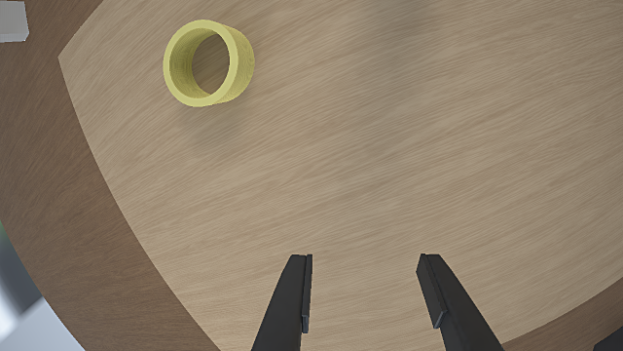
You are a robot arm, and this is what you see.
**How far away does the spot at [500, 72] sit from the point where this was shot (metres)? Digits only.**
0.266

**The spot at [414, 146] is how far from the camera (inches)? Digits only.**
12.3

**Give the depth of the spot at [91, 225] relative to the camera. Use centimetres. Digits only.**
176.9

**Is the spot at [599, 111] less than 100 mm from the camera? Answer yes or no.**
No

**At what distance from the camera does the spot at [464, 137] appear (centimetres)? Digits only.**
29.8

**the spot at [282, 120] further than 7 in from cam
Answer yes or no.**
Yes

